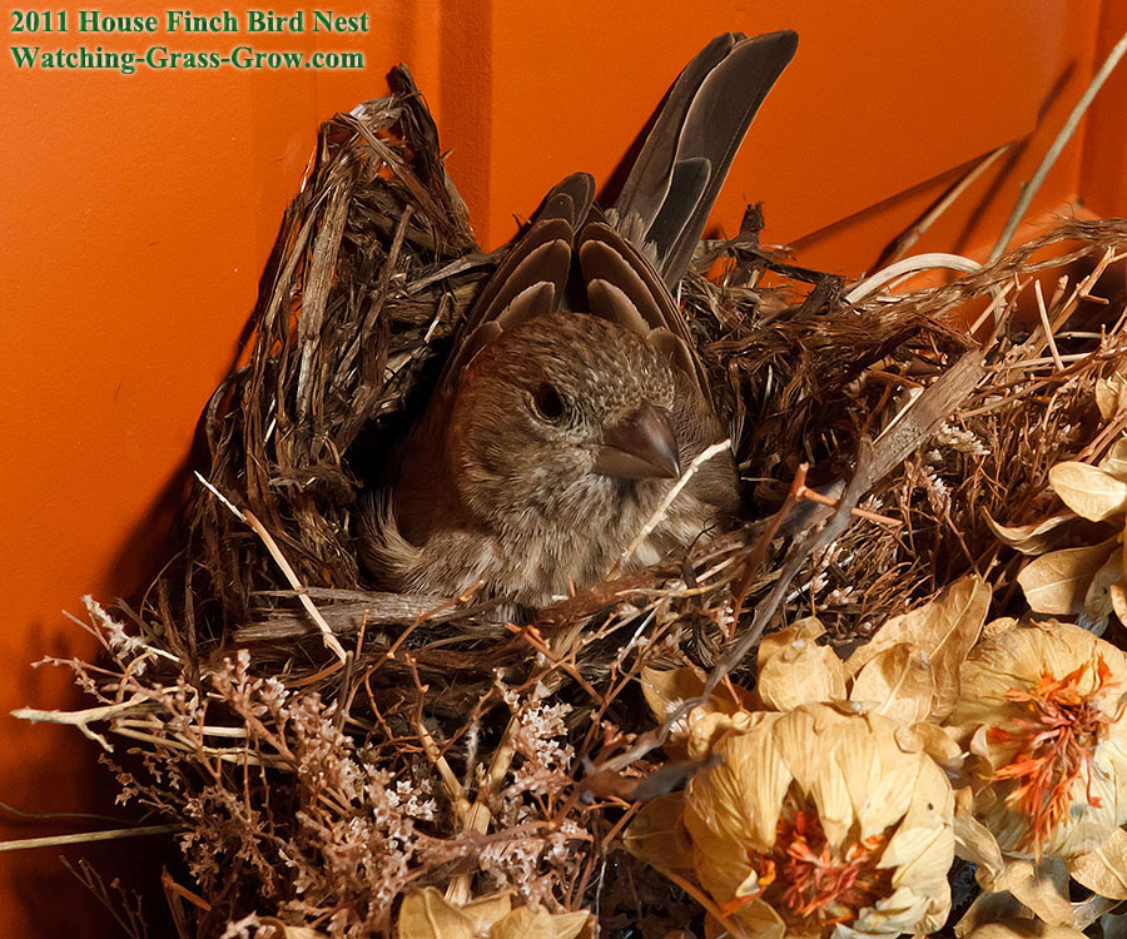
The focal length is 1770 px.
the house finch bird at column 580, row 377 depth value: 7.4 in
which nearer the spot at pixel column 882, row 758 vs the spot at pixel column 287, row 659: The spot at pixel column 882, row 758
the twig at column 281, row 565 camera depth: 6.9 in
